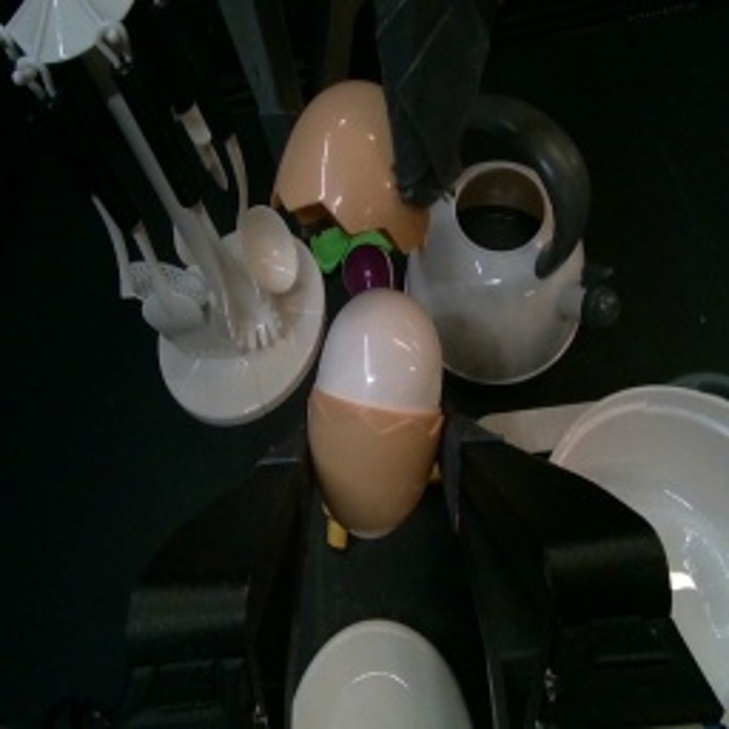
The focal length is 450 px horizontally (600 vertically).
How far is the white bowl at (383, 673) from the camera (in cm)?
24.8
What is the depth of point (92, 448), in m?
0.34
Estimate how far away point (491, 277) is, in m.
0.28
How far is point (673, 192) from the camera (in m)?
0.34
